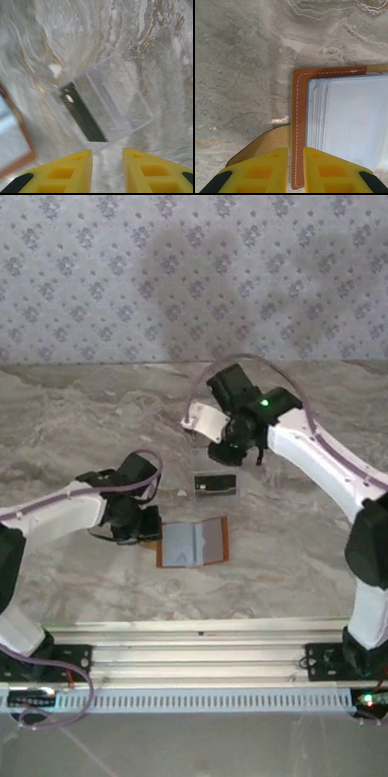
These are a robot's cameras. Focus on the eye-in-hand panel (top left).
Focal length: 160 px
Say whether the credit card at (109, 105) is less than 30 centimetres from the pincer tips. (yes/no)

yes

